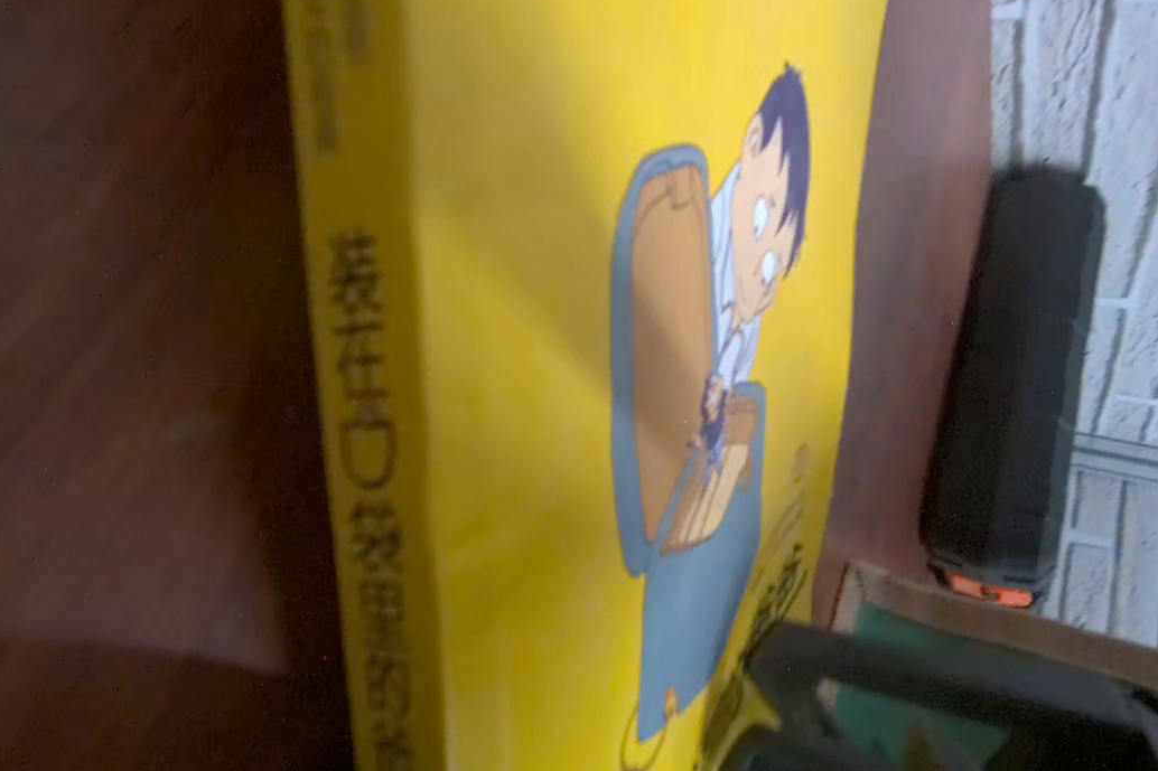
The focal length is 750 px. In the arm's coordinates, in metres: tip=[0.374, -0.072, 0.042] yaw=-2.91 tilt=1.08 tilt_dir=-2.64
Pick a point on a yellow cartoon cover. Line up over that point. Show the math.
Yellow cartoon cover: at (581, 38)
Where the gripper would land: (572, 708)
Offset right in the image: about 0.000 m
Offset up in the image: about 0.080 m
Image right, in the arm's axes = (cos(yaw), sin(yaw)) = (cos(-2.91), sin(-2.91)) = (-0.973, -0.230)
Image up, in the arm's axes = (-sin(yaw), cos(yaw)) = (0.230, -0.973)
Move = offset right * image right + offset up * image up = 0.000 * (-0.973, -0.230) + 0.080 * (0.230, -0.973) = (0.018, -0.078) m
Goal = tip + move = (0.374, -0.072) + (0.018, -0.078) = (0.392, -0.150) m
Length of the move = sqrt(0.018^2 + (-0.078)^2) = 0.080 m
Lined up before moving (within 0.02 m)? 0.080 >= 0.02, so no
